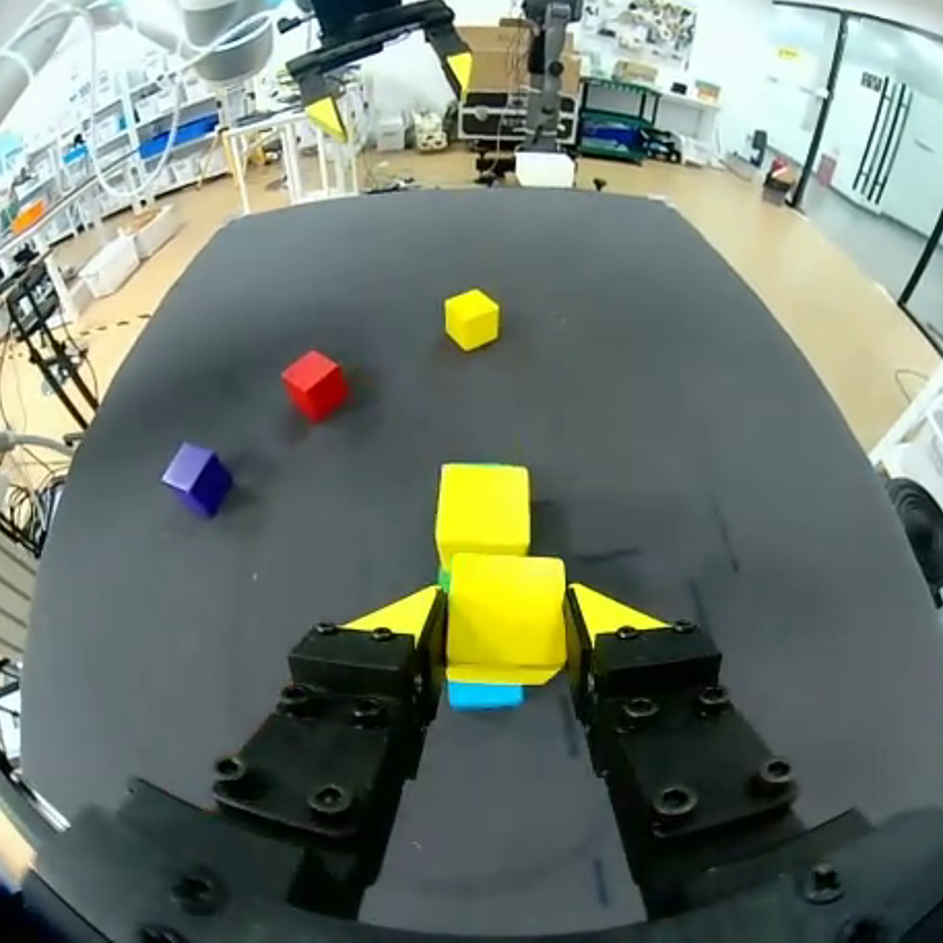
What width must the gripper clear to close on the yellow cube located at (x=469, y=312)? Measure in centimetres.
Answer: roughly 3.9 cm
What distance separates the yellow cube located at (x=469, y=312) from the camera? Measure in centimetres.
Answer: About 30.8 cm from the camera.
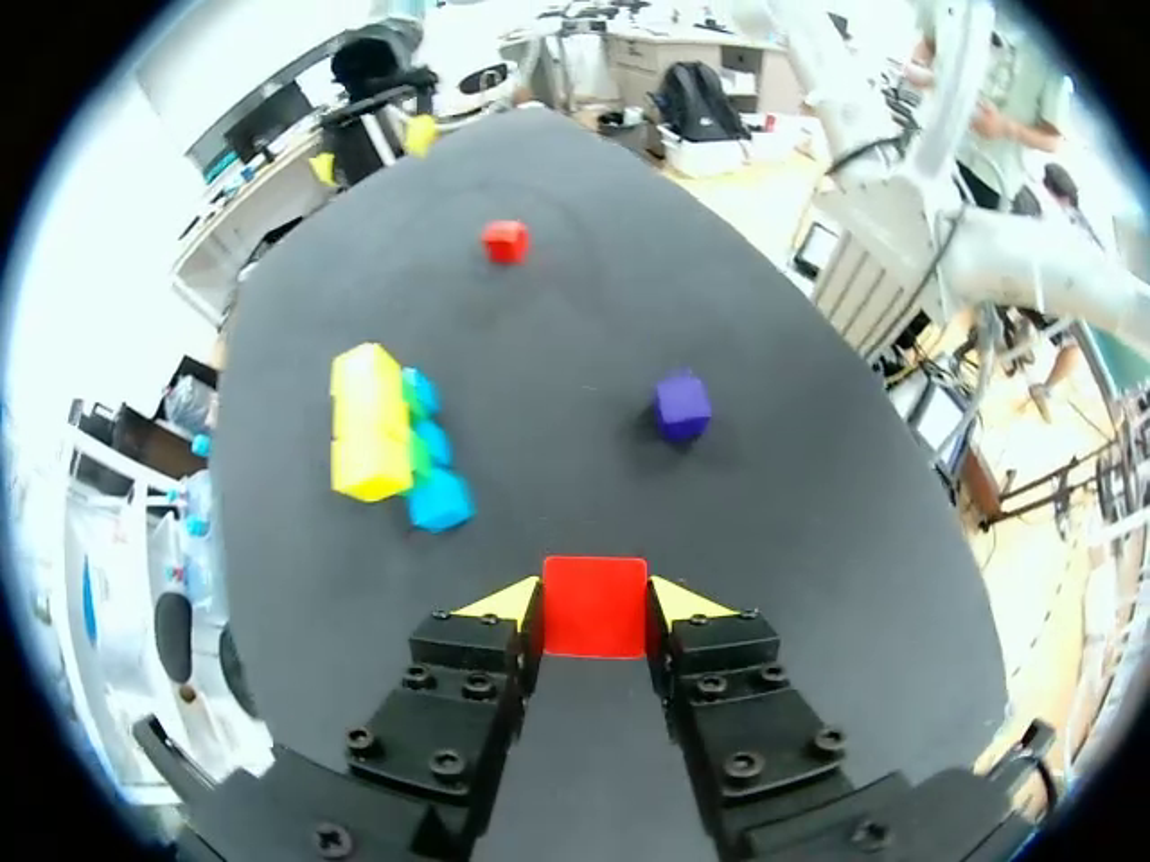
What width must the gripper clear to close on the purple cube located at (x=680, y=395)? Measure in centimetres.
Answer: roughly 3.4 cm
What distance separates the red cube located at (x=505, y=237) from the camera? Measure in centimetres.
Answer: About 30.7 cm from the camera.
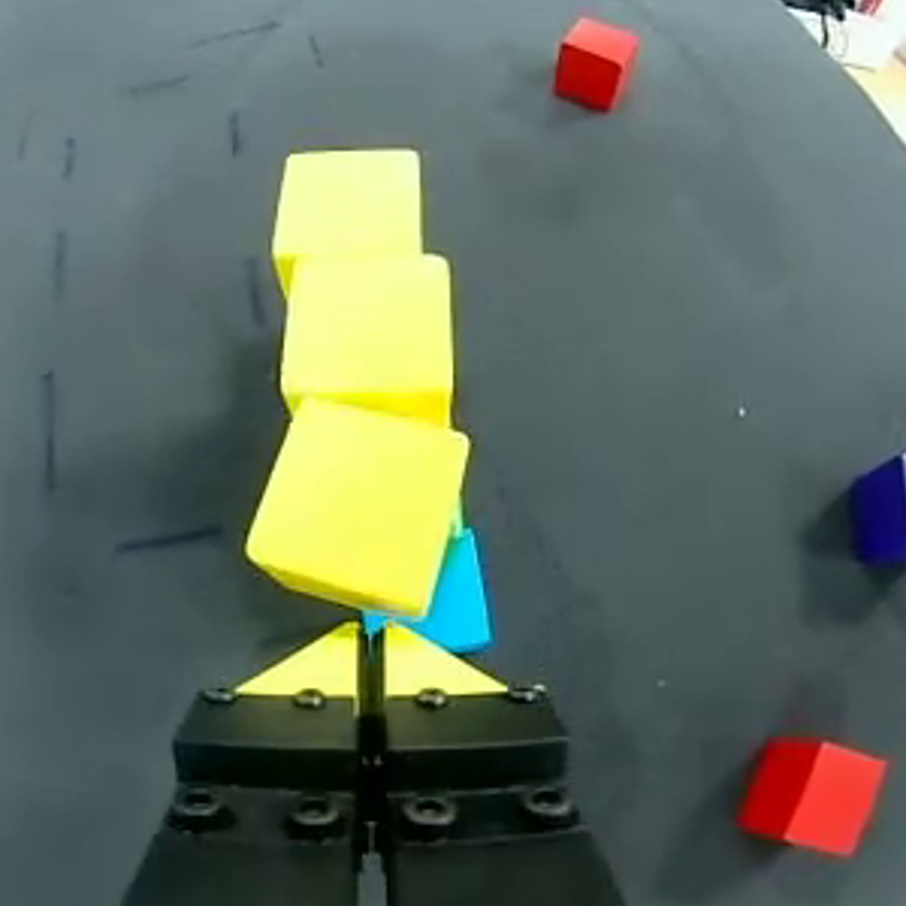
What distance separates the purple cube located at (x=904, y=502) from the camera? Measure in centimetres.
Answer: About 15.0 cm from the camera.
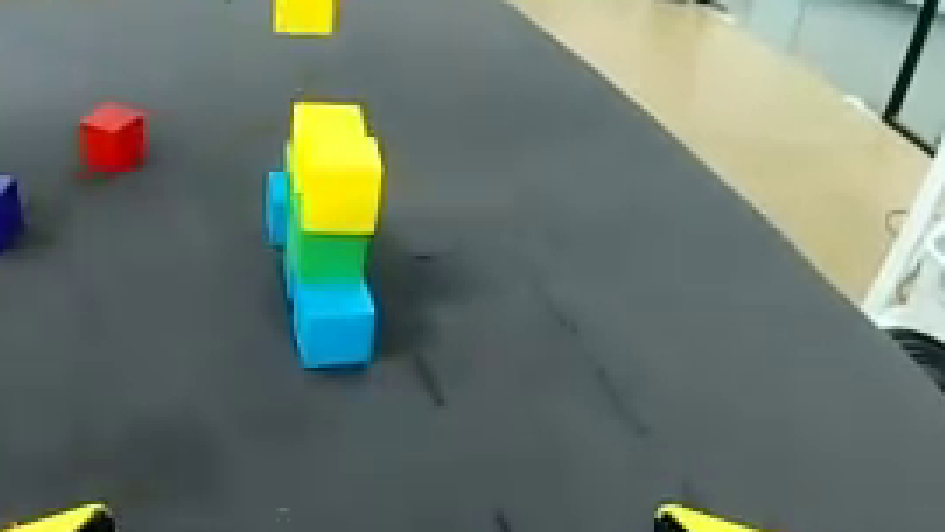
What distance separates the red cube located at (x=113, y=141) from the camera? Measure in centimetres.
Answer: About 41.7 cm from the camera.
